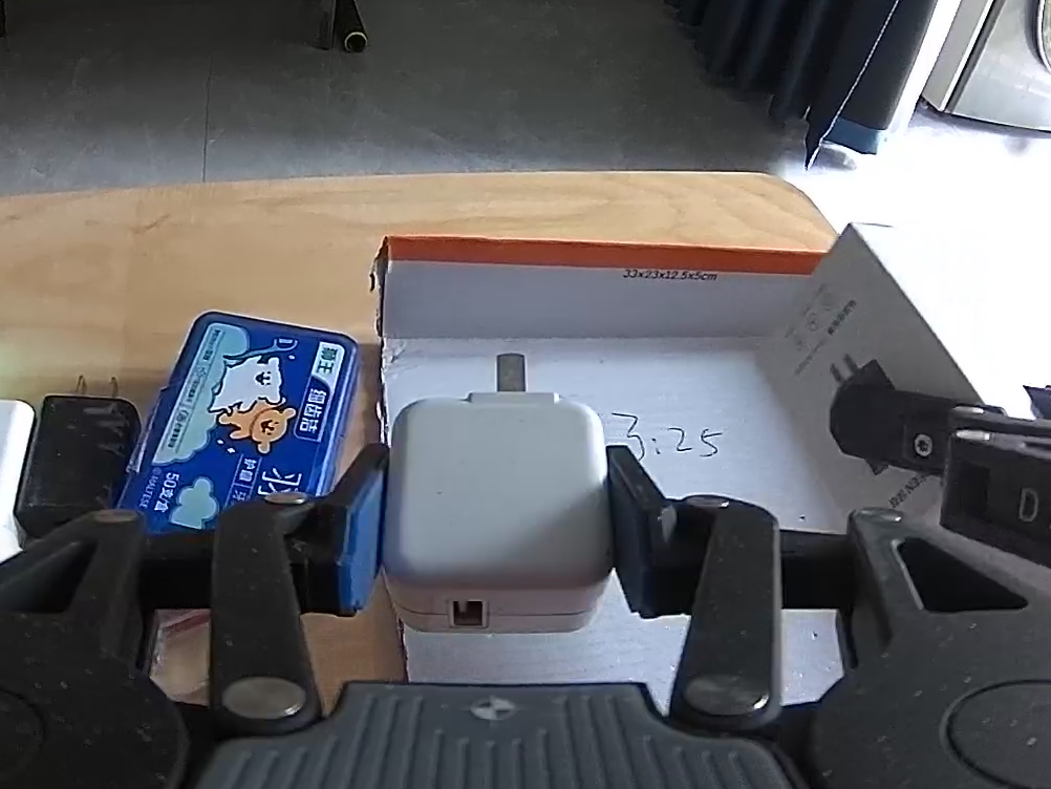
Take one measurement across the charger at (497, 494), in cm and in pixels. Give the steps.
Real span ~ 3.7 cm
Edge pixels: (385, 494), (607, 494)
Apparent span = 607 - 385 = 222 px
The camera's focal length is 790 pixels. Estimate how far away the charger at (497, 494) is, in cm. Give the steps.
Distance = focal length * real span / apparent span = 790 * 3.7 / 222 = 13.2 cm
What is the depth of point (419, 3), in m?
1.369
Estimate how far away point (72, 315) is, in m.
0.278
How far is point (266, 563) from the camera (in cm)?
8.4
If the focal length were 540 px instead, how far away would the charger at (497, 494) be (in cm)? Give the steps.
Distance = focal length * real span / apparent span = 540 * 3.7 / 222 = 9.0 cm
